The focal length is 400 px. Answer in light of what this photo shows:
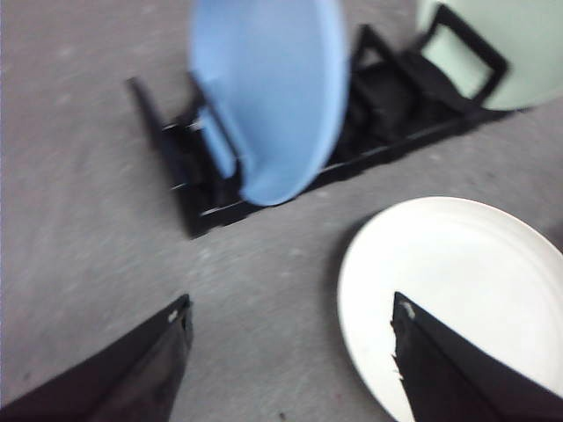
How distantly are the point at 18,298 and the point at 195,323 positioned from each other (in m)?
0.139

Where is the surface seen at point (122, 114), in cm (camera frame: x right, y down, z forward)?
(-17.6, -9.9, 41.4)

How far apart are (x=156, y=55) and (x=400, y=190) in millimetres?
315

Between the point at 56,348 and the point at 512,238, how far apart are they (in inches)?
14.90

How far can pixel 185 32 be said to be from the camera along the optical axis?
48.7 centimetres

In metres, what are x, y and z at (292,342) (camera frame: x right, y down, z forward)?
(0.000, 0.103, 0.311)

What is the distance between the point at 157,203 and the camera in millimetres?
365

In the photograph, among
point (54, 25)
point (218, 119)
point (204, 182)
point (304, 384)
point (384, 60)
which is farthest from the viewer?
point (54, 25)

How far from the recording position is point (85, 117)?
0.409 m

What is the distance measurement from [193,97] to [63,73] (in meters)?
0.181

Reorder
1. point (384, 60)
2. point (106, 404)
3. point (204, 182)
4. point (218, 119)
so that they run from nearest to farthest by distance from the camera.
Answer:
point (106, 404) → point (218, 119) → point (204, 182) → point (384, 60)

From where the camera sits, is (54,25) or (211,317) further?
(54,25)

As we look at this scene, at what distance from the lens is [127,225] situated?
0.351 meters

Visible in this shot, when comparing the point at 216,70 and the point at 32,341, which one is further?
the point at 216,70

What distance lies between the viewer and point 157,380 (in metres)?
0.098

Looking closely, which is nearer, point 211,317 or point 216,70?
point 211,317

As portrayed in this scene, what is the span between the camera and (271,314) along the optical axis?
0.321 metres

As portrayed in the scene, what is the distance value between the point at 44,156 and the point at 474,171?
0.421 meters

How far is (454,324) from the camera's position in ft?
1.056

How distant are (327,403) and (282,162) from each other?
0.615ft

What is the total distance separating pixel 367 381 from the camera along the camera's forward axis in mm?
276

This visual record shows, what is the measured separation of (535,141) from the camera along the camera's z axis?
0.434 metres

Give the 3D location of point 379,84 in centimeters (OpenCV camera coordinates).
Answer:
(8.8, -12.8, 40.8)
